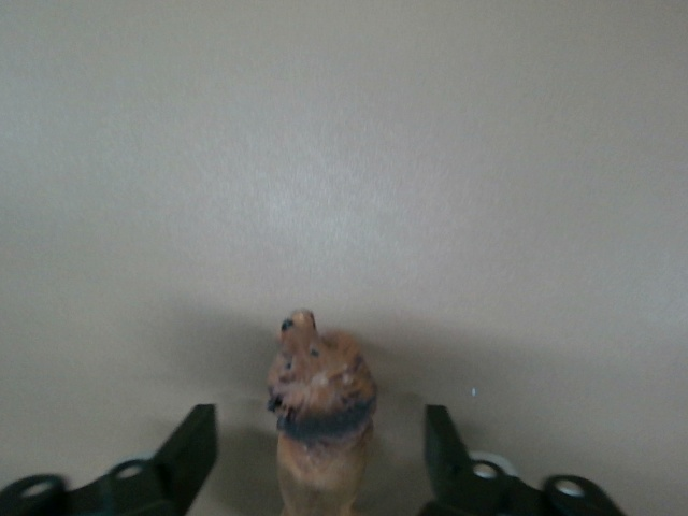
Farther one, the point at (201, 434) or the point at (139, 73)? Between the point at (201, 434) and the point at (139, 73), the object deeper in the scene is the point at (139, 73).
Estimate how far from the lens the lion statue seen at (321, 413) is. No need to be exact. The lion statue seen at (321, 413) appears at a camera distance of 12 centimetres.
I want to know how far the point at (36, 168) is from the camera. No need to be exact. Relative to the camera, the point at (36, 168) sits at a depth of 19 centimetres.
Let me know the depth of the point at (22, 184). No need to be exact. The point at (22, 184) has a depth from the camera of 19 centimetres.
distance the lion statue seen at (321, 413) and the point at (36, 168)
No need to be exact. Going straight from the lion statue seen at (321, 413) to the point at (36, 168) covers 17 centimetres.
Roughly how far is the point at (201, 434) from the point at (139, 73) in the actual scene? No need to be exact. Going straight from the point at (201, 434) to the point at (139, 73) covers 16 centimetres.
